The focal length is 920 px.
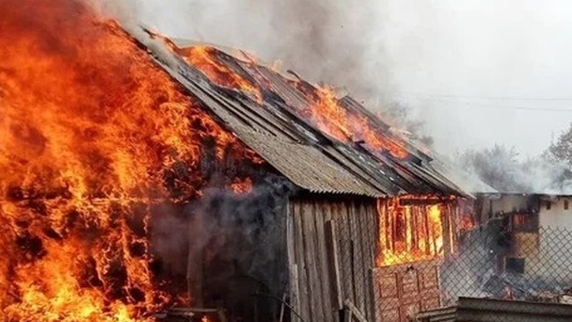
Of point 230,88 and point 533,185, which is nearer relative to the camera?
point 230,88

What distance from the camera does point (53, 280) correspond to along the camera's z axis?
1369 centimetres

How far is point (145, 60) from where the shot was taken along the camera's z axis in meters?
13.3

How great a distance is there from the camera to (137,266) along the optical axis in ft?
43.9

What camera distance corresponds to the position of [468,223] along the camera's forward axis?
20.8 metres

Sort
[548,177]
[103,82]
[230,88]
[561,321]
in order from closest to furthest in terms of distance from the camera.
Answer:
[561,321] < [103,82] < [230,88] < [548,177]

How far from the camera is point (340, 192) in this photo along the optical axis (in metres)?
13.4

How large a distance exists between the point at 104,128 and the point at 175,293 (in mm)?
2532

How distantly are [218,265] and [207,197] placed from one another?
0.97 metres

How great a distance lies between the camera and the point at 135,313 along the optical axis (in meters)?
12.9

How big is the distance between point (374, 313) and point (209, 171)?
12.2 ft

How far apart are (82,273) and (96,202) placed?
1.03 meters

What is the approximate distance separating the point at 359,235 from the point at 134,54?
448 centimetres

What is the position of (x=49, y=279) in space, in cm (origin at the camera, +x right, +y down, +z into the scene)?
(-335, 167, 1377)

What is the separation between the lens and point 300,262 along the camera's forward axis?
12825mm

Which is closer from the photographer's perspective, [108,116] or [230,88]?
[108,116]

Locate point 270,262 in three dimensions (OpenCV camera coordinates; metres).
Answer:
(-0.20, 1.37, 12.66)

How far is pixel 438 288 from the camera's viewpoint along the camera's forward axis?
17450 millimetres

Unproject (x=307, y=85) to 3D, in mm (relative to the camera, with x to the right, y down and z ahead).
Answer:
(503, -1785, 21641)

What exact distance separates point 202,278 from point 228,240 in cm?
63

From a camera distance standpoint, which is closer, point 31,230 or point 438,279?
point 31,230

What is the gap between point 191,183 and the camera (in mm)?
13029

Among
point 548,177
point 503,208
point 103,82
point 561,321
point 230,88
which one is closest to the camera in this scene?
point 561,321
